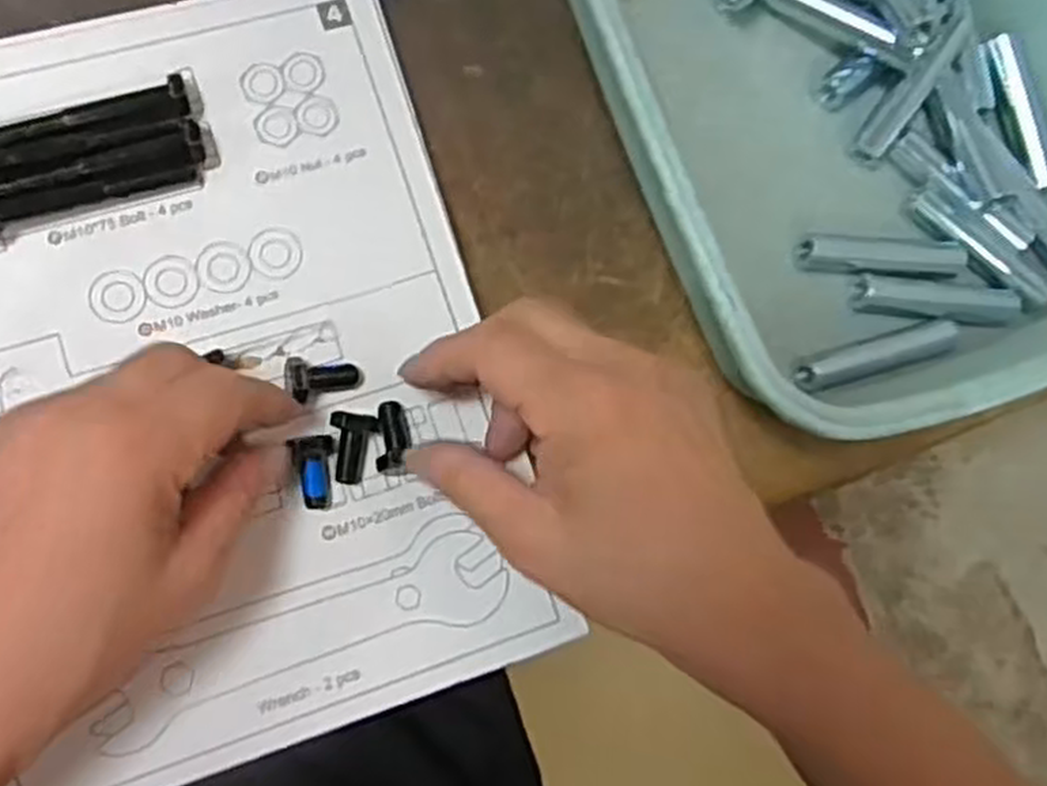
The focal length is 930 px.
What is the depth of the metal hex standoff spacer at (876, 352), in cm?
39.9
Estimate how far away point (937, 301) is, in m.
0.401
